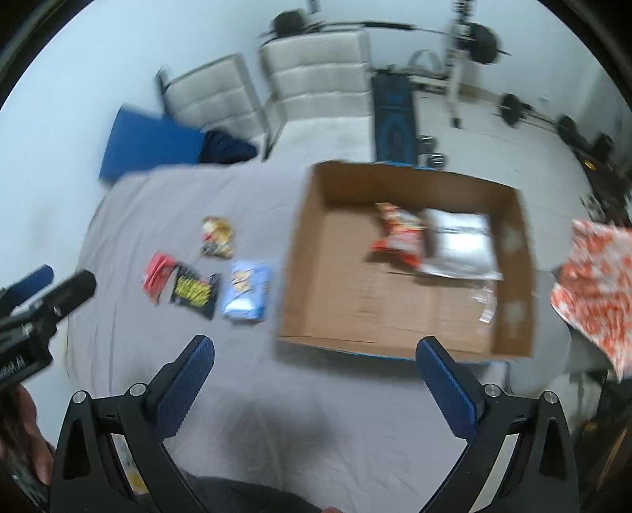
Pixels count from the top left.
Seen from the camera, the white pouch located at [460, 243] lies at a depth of 31 cm.
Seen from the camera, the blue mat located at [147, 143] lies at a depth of 68 cm.
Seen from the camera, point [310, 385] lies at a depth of 35 cm.
